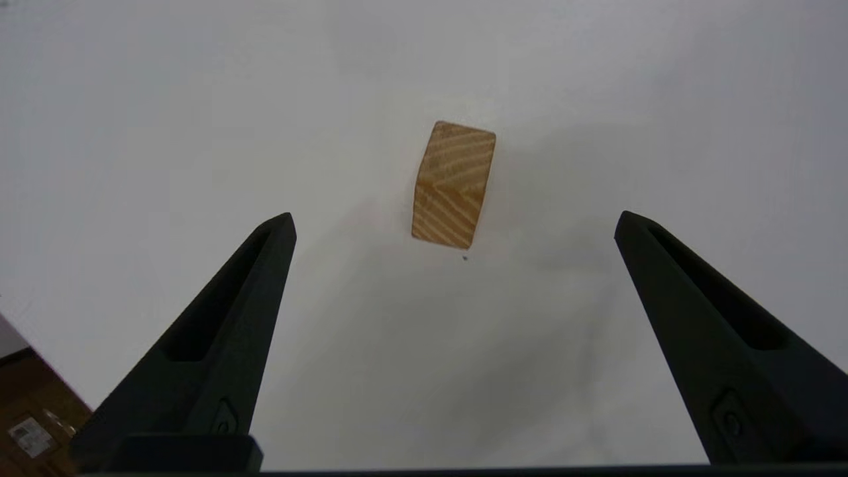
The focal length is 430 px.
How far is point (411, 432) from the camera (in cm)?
19.5
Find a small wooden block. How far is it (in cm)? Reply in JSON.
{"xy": [454, 167], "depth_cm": 15.6}
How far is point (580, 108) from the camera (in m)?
0.164
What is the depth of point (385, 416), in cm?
19.5
